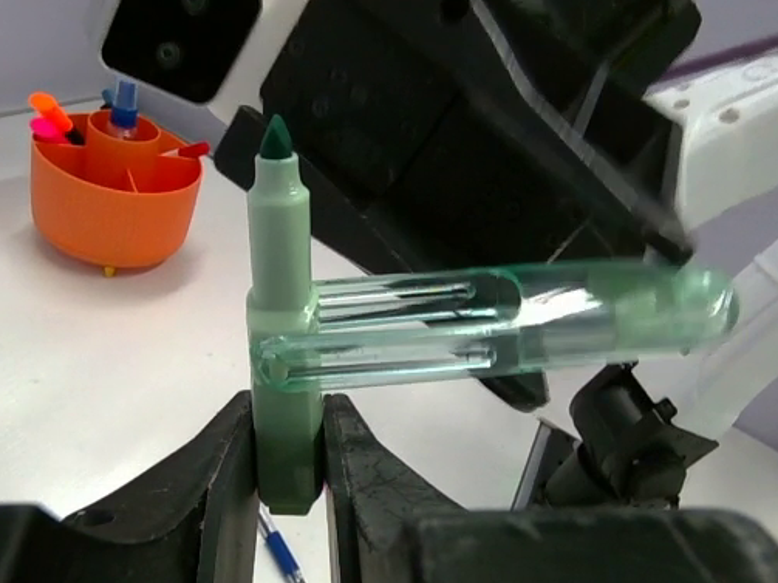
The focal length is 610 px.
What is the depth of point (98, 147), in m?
0.52
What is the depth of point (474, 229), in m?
0.15
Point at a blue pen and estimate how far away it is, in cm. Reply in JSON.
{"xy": [286, 562], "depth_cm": 4.4}
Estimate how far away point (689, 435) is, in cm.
40.6
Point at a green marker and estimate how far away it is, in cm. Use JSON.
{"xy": [283, 302], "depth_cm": 10.9}
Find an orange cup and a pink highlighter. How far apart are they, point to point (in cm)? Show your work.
Orange cup: at (129, 221), depth: about 51.7 cm
Pink highlighter: at (42, 129), depth: about 51.4 cm
Gap across the image: about 10.9 cm
Depth gap = 51.7 - 51.4 = 0.3 cm
Distance = sqrt(gap across the image^2 + depth gap^2) = sqrt(10.9^2 + 0.3^2) = 10.9 cm
